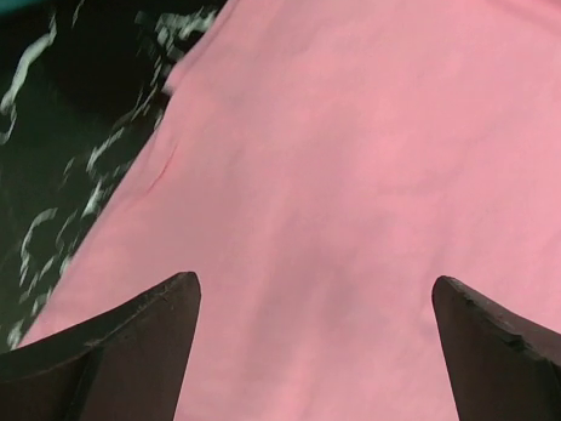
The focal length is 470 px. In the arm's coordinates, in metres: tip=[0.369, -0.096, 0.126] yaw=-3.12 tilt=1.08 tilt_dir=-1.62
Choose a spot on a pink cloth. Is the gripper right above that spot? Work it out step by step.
Pink cloth: pixel (405, 111)
Where the gripper would land: (288, 308)
Error right in the image ≈ 0.068 m
Error up in the image ≈ 0.120 m
Image right, in the arm's axes = (cos(yaw), sin(yaw)) = (cos(-3.12), sin(-3.12)) = (-1.000, -0.022)
Image up, in the arm's axes = (-sin(yaw), cos(yaw)) = (0.022, -1.000)
Move = error right × image right + error up × image up = 0.068 × (-1.000, -0.022) + 0.120 × (0.022, -1.000) = (-0.065, -0.121) m
Target = tip + move = (0.369, -0.096) + (-0.065, -0.121) = (0.304, -0.217) m
Length of the move = √((-0.065)² + (-0.121)²) = 0.137 m
Lined up (within 0.02 m)? 0.137 ≥ 0.02, so no
